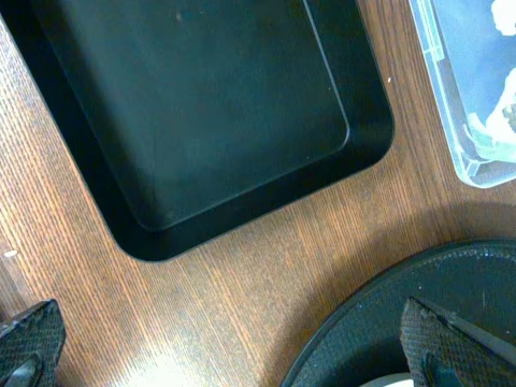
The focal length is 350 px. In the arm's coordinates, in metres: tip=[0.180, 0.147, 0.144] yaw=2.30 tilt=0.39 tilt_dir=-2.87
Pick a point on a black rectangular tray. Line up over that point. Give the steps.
Black rectangular tray: pixel (216, 100)
Going straight down, the gripper lands at: (197, 219)
Gap right in the image ≈ 0.013 m
Gap up in the image ≈ 0.081 m
Image right, in the arm's axes = (cos(yaw), sin(yaw)) = (cos(2.30), sin(2.30)) = (-0.666, 0.746)
Image up, in the arm's axes = (-sin(yaw), cos(yaw)) = (-0.746, -0.666)
Move = gap right × image right + gap up × image up = 0.013 × (-0.666, 0.746) + 0.081 × (-0.746, -0.666) = (-0.069, -0.044) m
New position = tip + move = (0.180, 0.147) + (-0.069, -0.044) = (0.111, 0.103) m
Length of the move = √((-0.069)² + (-0.044)²) = 0.082 m
Lined up before moving (within 0.02 m)? 0.082 ≥ 0.02, so no
